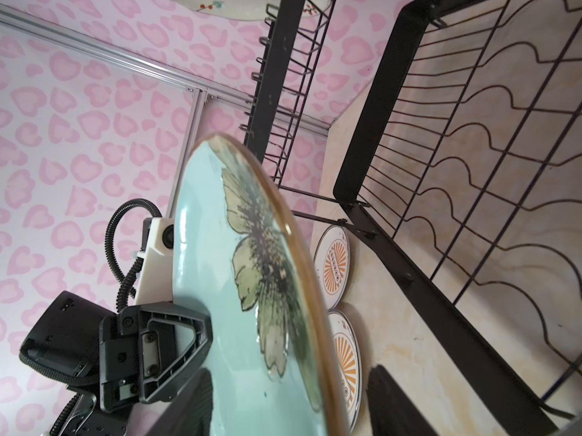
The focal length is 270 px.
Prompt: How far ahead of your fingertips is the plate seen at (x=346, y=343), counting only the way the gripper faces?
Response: The plate seen at (x=346, y=343) is 0.277 m ahead.

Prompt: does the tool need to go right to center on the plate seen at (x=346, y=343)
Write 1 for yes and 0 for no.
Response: 1

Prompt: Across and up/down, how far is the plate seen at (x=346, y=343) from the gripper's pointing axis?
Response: Shift 0.103 m right and 0.291 m down.

